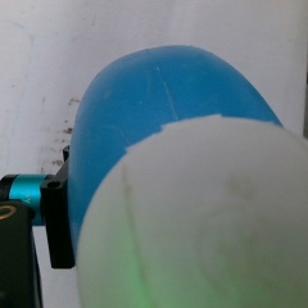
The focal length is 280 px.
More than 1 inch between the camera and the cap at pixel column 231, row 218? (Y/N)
Y.

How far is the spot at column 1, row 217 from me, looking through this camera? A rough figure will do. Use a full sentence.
The image puts the spot at column 1, row 217 at a depth of 3 inches.

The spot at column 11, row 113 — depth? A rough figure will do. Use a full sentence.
The distance between the camera and the spot at column 11, row 113 comes out to 12 inches.

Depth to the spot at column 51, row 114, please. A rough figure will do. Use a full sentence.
The distance between the camera and the spot at column 51, row 114 comes out to 12 inches.

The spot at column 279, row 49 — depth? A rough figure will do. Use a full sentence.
The spot at column 279, row 49 sits 12 inches from the camera.

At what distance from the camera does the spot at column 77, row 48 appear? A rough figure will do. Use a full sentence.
Measured from the camera, the spot at column 77, row 48 is 12 inches away.

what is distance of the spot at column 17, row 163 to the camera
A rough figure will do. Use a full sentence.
The depth of the spot at column 17, row 163 is 11 inches.

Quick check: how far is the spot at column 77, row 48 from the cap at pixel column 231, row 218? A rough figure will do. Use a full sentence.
The direct distance between the spot at column 77, row 48 and the cap at pixel column 231, row 218 works out to 12 inches.

